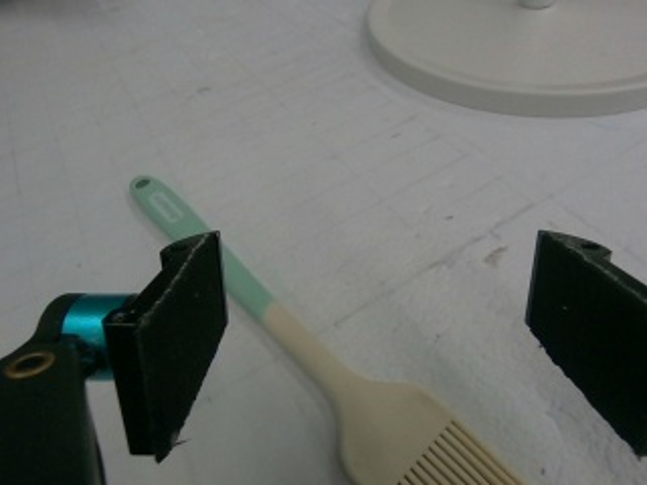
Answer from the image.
Q1. Let me know the depth of the brush at x=328, y=354. Use cm.
A1. Looks like 14.4 centimeters.

Q2. How far away does the spot at x=425, y=166 sit from the point where this was shot, in cm?
A2. 19.8 centimeters.

Q3. So how far away from us is the spot at x=474, y=405 in this picture, in cm?
A3. Looks like 12.8 centimeters.

